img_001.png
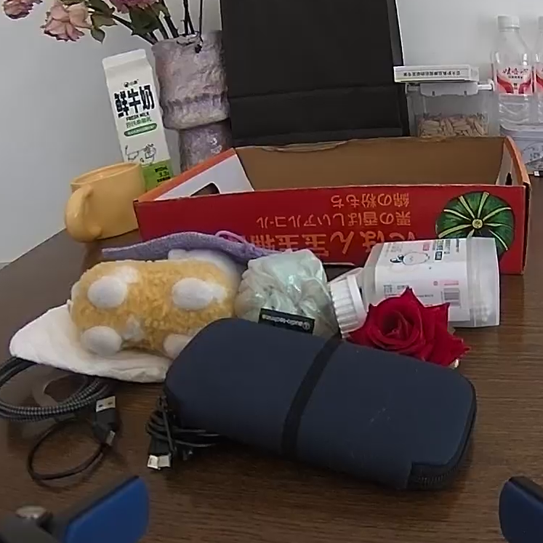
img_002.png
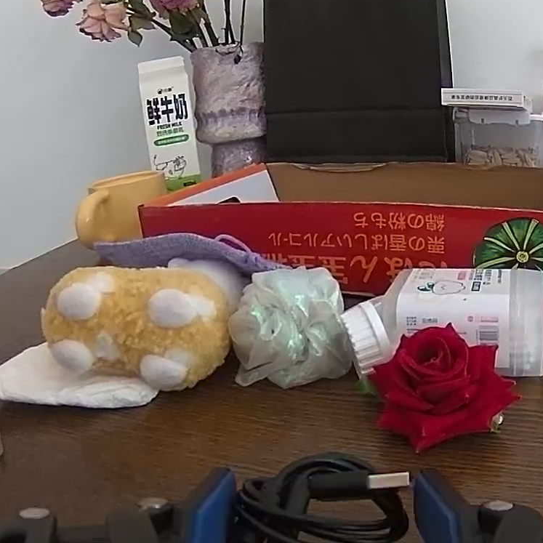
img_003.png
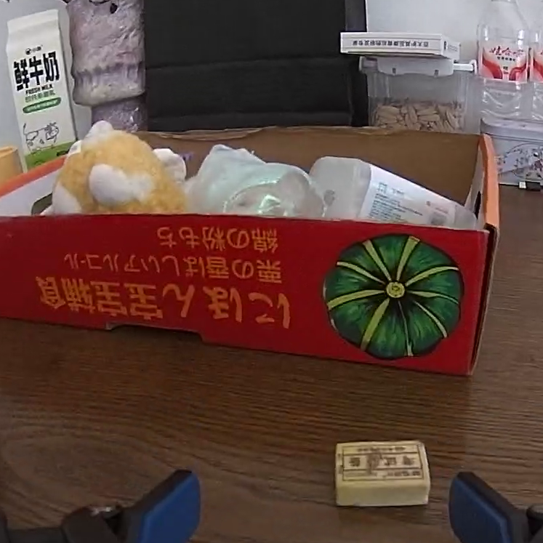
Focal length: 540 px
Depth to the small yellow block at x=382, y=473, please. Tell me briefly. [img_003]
The camera sees the small yellow block at x=382, y=473 at a depth of 17.5 centimeters.
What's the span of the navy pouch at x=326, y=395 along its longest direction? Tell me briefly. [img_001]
At its longest, the navy pouch at x=326, y=395 measures roughly 13.9 centimeters.
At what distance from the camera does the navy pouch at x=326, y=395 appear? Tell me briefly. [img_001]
Measured from the camera, the navy pouch at x=326, y=395 is 22.7 centimeters away.
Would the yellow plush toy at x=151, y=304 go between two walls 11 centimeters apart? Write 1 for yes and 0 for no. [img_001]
1
